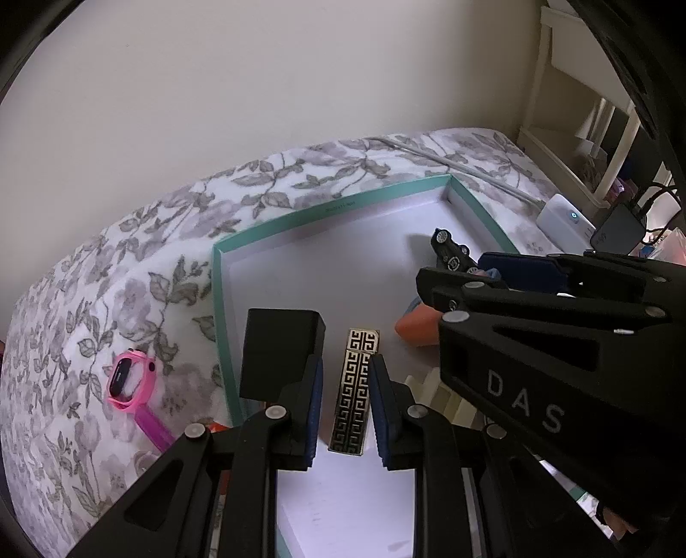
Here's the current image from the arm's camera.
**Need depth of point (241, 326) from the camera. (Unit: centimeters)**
about 18.9 cm

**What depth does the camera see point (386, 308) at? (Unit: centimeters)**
about 18.7 cm

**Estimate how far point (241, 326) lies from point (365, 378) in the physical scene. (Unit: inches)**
about 4.0 in

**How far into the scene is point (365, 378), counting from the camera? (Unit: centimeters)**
about 14.6 cm

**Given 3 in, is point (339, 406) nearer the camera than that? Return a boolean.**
false

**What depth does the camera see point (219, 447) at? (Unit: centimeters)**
about 6.2 cm

